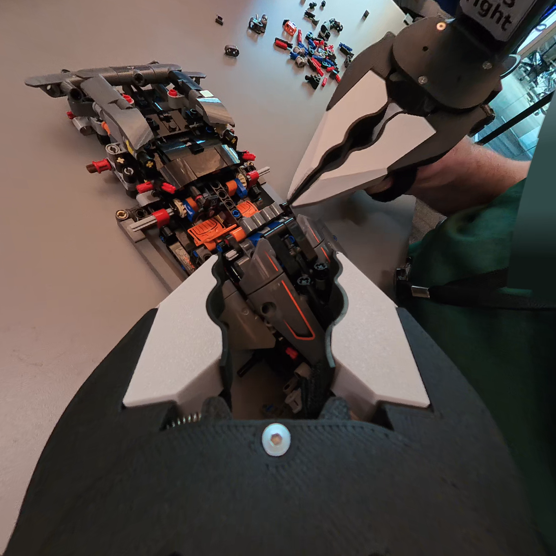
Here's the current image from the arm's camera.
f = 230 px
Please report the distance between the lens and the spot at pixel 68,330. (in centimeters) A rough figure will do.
roughly 13 cm
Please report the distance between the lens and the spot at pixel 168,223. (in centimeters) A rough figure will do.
roughly 16 cm
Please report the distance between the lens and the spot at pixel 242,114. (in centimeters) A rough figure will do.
roughly 24 cm
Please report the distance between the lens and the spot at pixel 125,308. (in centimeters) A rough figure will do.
roughly 15 cm
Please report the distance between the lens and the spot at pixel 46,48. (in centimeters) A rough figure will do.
roughly 17 cm
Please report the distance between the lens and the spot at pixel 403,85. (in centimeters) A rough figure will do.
roughly 16 cm
